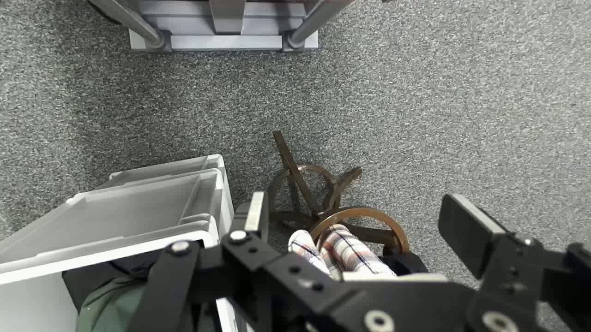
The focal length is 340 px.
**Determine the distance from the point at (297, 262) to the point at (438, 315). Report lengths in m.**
0.039 metres

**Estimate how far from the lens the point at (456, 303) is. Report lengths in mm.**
91 millimetres

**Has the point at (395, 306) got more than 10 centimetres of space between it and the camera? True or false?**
false

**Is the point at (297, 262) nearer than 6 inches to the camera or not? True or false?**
true

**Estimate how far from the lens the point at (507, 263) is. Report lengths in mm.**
100 millimetres

